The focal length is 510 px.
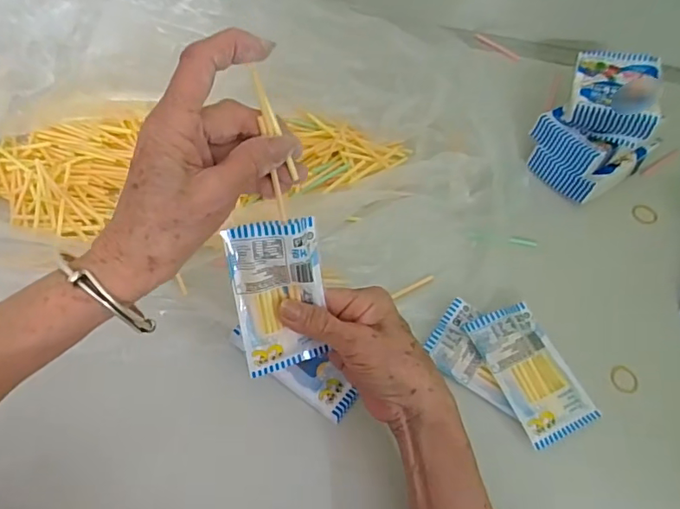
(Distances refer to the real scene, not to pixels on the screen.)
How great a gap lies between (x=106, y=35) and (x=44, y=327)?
0.351 m

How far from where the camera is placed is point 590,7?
66.4 centimetres

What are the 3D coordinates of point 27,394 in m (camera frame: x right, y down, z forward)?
(-0.224, 0.100, 0.339)

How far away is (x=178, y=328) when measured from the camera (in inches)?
15.64

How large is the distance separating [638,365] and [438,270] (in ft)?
0.634

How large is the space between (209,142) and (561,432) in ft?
1.069

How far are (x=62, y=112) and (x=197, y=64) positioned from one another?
0.956 feet

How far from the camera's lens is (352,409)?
386 mm

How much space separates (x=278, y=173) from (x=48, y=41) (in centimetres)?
31.5

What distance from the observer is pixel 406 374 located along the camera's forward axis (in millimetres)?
322

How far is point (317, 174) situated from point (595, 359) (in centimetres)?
30.7

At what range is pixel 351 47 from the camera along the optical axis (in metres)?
0.554

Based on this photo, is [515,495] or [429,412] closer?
[429,412]

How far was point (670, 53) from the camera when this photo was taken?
629 mm

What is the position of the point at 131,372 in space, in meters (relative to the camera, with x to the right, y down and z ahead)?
(-0.162, 0.091, 0.377)

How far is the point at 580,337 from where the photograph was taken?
19.94 inches

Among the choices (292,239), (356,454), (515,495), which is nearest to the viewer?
(292,239)

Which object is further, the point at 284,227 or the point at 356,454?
the point at 356,454

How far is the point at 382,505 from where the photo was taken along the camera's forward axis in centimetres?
35.7

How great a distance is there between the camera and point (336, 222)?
43.8 cm

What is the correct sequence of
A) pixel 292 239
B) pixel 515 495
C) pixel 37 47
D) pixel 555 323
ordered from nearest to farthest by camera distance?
pixel 292 239, pixel 515 495, pixel 37 47, pixel 555 323

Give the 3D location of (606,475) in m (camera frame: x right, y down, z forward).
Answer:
(0.233, 0.197, 0.471)

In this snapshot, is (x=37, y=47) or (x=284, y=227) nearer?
(x=284, y=227)
